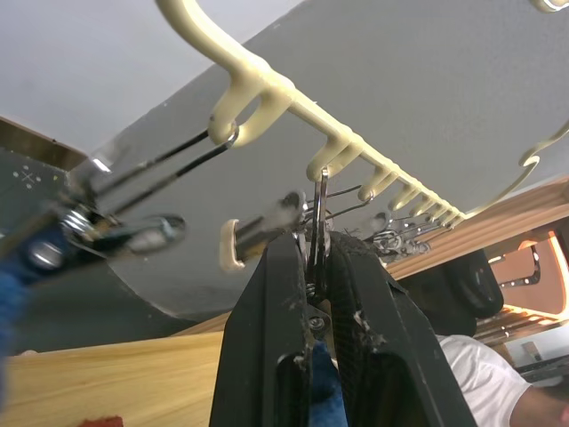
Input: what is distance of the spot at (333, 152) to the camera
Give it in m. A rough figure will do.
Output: 0.12 m
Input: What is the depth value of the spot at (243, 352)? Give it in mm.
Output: 61 mm
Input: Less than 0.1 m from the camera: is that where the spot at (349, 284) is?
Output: yes
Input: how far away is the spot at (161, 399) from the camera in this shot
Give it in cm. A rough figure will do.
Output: 31 cm
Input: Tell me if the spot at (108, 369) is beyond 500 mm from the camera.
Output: no
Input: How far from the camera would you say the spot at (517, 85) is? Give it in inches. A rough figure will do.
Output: 22 in
